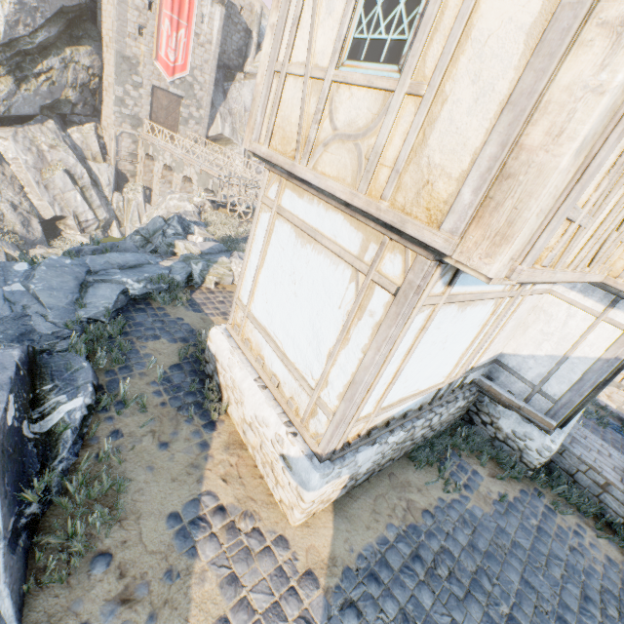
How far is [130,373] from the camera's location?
5465mm

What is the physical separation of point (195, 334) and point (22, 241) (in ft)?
78.4

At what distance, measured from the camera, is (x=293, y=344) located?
4348 millimetres

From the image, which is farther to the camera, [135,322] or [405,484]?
[135,322]

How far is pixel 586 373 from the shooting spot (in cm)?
579

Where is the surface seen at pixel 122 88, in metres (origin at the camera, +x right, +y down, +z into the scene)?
(-15.54, -18.33, 25.56)

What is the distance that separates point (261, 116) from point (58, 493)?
528 cm

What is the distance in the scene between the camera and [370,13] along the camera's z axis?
2.83m

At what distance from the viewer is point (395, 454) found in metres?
5.40

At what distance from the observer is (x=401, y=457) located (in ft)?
19.2

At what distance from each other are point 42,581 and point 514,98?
18.6ft

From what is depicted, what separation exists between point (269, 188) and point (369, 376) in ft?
9.93

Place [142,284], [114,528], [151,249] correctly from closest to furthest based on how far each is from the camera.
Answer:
[114,528], [142,284], [151,249]

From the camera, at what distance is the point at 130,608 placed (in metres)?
3.07

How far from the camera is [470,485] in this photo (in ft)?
19.2

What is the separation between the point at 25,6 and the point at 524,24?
103 ft

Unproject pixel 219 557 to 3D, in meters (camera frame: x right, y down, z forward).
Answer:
(-1.08, 2.88, 3.66)

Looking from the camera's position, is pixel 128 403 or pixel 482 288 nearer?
pixel 482 288

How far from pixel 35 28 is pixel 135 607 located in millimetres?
32143

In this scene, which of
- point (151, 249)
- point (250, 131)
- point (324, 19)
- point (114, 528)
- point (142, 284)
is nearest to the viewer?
point (324, 19)

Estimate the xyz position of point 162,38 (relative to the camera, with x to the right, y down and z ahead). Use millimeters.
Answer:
(-12367, -22599, 25781)

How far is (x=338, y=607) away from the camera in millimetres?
3623

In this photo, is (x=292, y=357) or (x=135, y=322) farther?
(x=135, y=322)
